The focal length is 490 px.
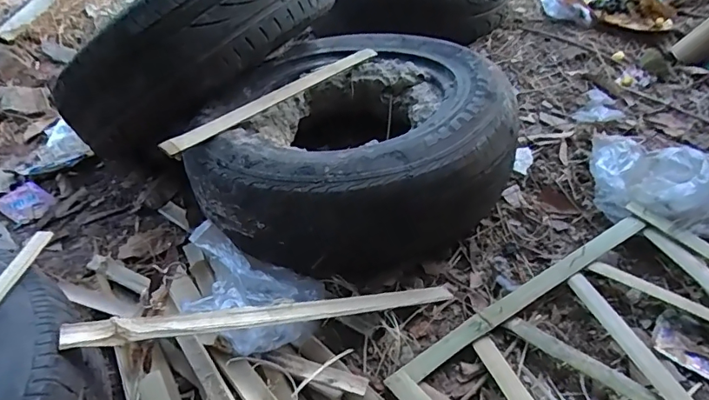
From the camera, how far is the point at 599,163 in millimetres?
859

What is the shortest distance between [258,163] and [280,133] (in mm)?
196

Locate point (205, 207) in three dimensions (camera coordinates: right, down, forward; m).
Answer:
(-0.233, 0.012, 0.761)

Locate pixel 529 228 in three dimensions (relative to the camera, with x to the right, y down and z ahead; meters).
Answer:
(0.298, 0.048, 0.827)

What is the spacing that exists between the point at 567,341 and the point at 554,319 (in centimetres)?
3.4

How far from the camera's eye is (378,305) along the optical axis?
675mm

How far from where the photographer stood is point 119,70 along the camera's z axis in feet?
2.605

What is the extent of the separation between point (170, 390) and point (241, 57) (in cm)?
51.2

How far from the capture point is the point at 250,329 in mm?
624

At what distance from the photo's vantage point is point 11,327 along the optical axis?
0.524 metres

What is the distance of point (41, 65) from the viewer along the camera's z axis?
56.38 inches

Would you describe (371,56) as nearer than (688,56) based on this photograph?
Yes

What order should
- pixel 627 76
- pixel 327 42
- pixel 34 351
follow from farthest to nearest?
pixel 627 76, pixel 327 42, pixel 34 351

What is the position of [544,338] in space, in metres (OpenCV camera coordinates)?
(0.257, 0.187, 0.657)

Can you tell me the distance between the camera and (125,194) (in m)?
1.021

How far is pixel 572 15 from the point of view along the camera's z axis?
55.74 inches

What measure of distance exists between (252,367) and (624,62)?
1.197 m

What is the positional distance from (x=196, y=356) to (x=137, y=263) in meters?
0.290

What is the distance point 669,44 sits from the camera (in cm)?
130.7

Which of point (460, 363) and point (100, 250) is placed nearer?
point (460, 363)

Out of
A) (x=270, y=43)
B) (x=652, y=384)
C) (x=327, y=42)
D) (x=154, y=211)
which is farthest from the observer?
(x=327, y=42)

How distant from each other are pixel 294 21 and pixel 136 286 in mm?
525

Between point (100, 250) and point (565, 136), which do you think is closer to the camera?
point (100, 250)
